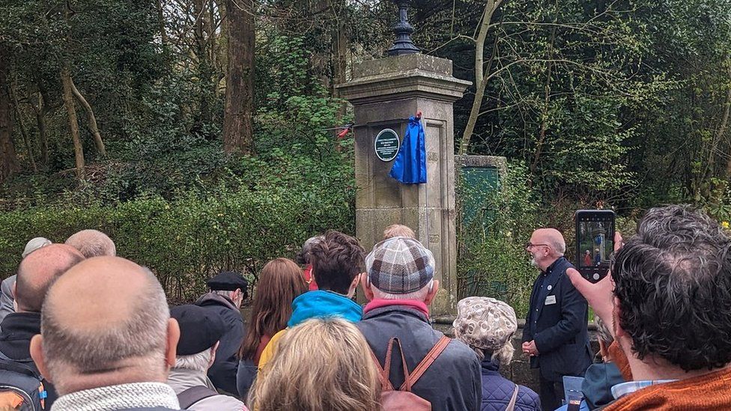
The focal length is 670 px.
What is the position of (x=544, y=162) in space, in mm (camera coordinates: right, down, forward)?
(3851, -917, 14352)

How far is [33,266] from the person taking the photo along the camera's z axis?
3.27 m

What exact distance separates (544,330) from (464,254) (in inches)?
101

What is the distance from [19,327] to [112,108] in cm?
1840

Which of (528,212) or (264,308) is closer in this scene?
(264,308)

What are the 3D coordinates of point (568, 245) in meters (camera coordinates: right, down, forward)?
(3.47, 0.68, 11.41)

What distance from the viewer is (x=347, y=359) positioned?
6.95 feet

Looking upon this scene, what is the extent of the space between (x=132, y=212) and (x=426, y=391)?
24.6 ft

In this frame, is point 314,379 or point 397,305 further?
point 397,305

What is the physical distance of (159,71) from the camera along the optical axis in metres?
20.4

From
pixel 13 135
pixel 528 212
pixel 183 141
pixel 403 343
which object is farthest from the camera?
pixel 13 135

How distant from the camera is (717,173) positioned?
623 inches

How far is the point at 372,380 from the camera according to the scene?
7.06 feet

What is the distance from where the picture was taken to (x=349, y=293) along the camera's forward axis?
388cm

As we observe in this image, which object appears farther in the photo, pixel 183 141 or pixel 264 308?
pixel 183 141

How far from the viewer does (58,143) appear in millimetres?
22234

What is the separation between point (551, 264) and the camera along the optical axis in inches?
213

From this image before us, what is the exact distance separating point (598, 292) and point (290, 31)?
44.3 ft

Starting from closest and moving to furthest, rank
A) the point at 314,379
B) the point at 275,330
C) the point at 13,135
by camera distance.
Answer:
1. the point at 314,379
2. the point at 275,330
3. the point at 13,135

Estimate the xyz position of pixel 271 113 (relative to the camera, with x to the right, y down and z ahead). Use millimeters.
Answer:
(-1814, -1778, 12898)

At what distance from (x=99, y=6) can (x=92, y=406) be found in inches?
737

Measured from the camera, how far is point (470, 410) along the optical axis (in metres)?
2.86

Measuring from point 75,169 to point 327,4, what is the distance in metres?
9.00
